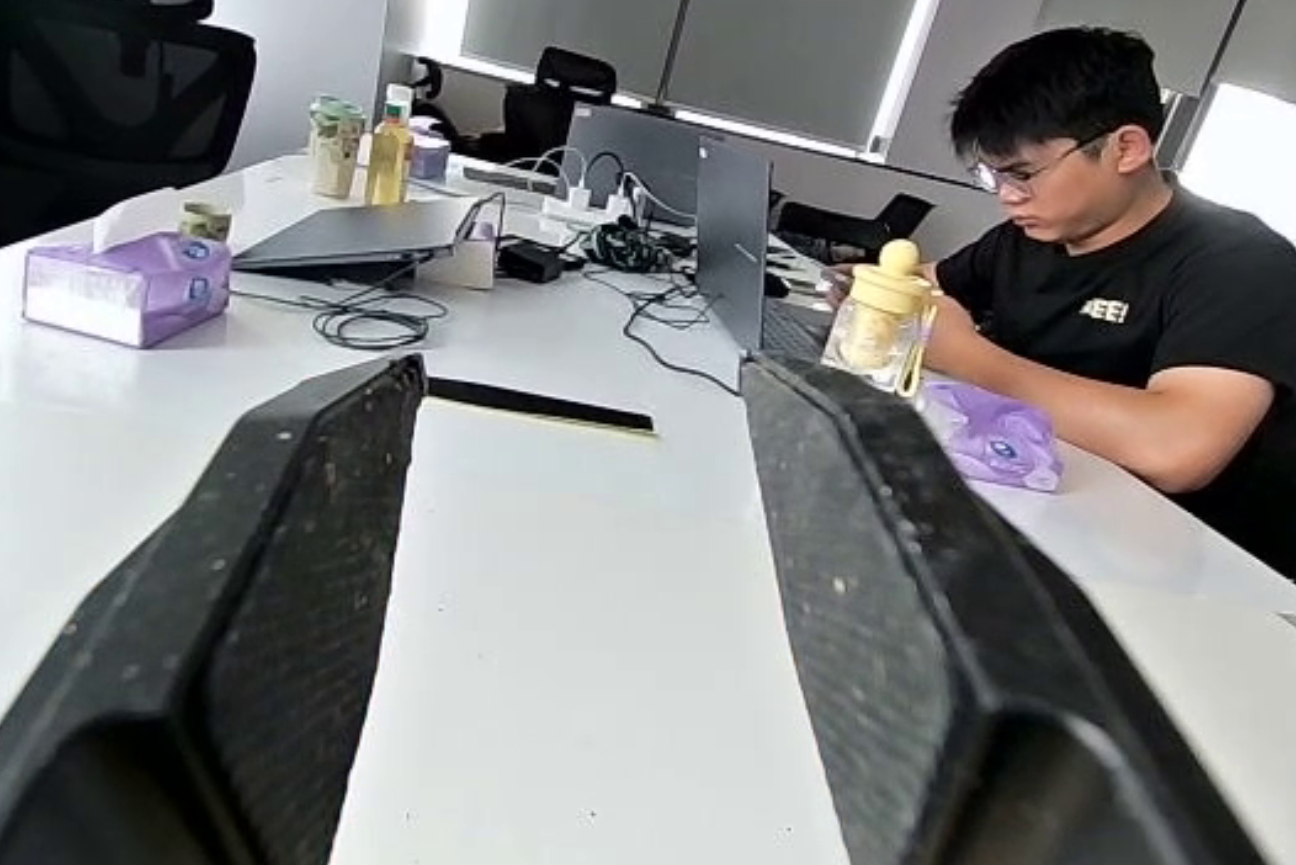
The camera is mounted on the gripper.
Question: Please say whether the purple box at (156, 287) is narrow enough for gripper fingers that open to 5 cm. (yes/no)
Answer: No

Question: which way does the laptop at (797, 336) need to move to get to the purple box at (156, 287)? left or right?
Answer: left

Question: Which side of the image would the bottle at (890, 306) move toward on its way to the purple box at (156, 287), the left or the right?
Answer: left

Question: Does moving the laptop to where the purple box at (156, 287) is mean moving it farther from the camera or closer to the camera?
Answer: closer

